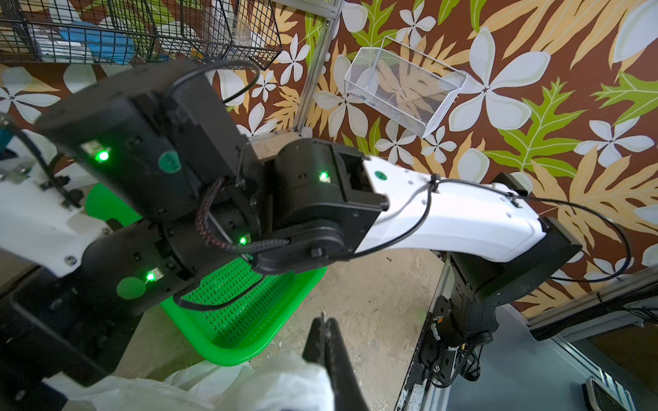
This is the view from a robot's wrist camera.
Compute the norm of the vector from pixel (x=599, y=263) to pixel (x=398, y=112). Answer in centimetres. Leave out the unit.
60.5
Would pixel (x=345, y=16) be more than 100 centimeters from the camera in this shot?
no
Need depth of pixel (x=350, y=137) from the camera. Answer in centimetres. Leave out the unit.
87.1
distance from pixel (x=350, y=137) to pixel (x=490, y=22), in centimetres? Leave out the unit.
47.5
